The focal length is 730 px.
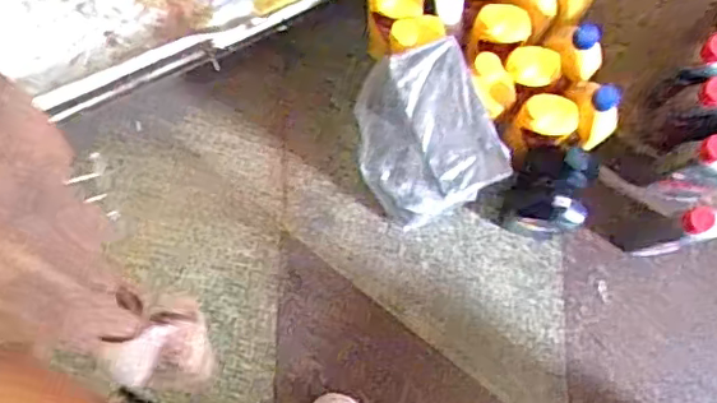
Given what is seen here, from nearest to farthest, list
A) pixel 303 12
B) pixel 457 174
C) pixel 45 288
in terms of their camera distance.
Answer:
1. pixel 45 288
2. pixel 457 174
3. pixel 303 12

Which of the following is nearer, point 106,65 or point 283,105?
point 106,65

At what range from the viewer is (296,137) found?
4.733ft

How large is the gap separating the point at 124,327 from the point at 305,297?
39.74 inches

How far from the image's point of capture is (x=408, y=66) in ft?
4.08

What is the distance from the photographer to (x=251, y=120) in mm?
1448

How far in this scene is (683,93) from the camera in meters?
1.30

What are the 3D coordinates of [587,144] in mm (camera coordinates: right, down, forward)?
(412, -102, 1313)

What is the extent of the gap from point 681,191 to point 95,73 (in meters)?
1.08

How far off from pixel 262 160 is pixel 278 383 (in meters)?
0.44

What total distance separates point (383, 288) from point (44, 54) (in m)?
0.77

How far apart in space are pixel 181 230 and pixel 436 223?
0.51m

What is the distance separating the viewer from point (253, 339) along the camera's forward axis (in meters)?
1.42

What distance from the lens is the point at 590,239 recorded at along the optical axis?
54.92 inches

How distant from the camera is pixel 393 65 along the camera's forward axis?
1258mm

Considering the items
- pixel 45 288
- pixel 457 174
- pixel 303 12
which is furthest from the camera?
pixel 303 12

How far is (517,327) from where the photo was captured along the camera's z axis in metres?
1.41

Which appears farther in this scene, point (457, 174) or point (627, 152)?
point (627, 152)

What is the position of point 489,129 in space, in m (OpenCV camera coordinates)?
(0.219, -0.121, 1.222)

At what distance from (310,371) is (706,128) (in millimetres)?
853

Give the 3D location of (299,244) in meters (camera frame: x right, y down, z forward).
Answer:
(-0.117, 0.084, 1.438)

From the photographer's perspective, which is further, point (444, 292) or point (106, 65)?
point (444, 292)

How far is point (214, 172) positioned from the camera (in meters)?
1.45
